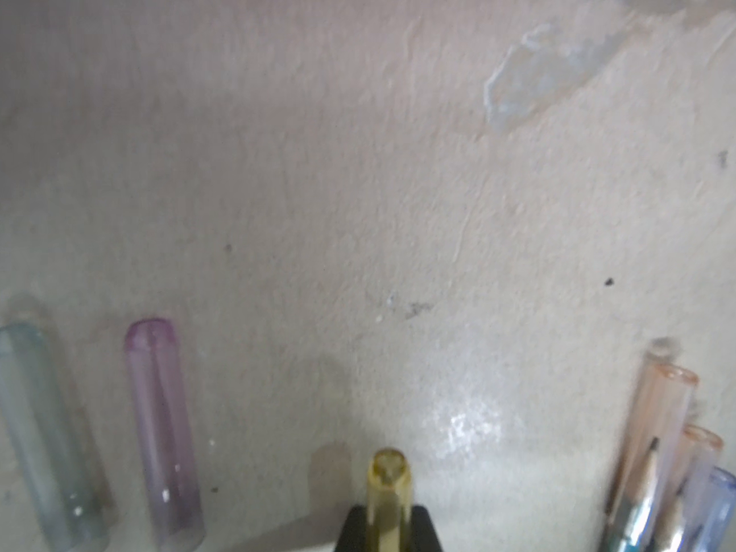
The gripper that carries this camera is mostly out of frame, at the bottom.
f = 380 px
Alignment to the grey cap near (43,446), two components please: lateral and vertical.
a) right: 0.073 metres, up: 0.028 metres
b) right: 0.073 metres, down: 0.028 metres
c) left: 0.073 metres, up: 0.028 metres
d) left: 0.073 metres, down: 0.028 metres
c) left: 0.073 metres, up: 0.028 metres
